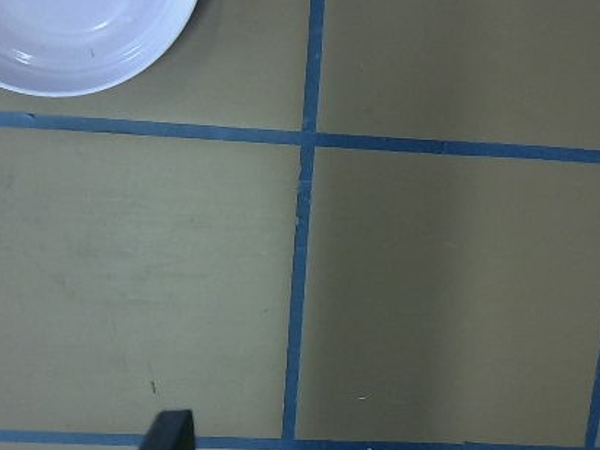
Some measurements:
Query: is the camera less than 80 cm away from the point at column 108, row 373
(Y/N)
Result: Y
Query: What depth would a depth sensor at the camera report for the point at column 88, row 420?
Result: The distance from the camera to the point at column 88, row 420 is 52.9 cm.
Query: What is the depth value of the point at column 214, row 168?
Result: The point at column 214, row 168 sits 47.8 cm from the camera.
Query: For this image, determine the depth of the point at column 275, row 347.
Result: Relative to the camera, the point at column 275, row 347 sits at a depth of 51.3 cm.
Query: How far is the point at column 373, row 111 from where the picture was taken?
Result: The camera is separated from the point at column 373, row 111 by 46.6 cm.
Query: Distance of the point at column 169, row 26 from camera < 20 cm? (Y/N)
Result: N
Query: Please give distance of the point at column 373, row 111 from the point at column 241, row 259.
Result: Going straight from the point at column 373, row 111 to the point at column 241, row 259 covers 14.4 cm.
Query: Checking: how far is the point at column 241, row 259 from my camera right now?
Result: In this image, the depth of the point at column 241, row 259 is roughly 49.5 cm.
